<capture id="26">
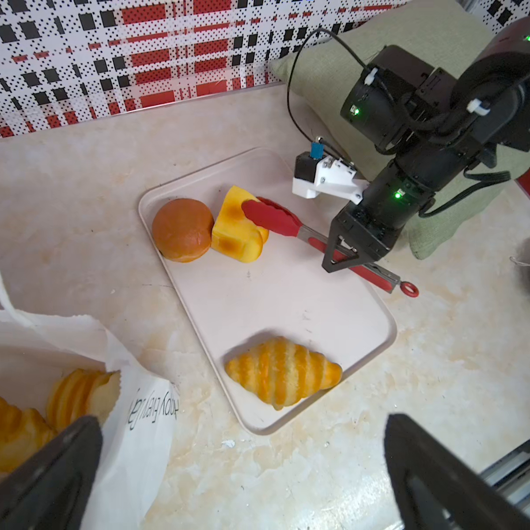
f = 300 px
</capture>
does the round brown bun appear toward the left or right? left
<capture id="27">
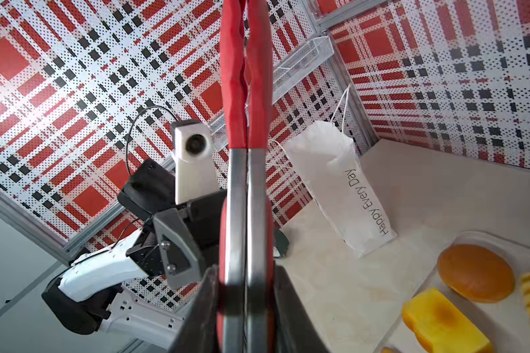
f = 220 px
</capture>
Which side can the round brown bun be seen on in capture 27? right
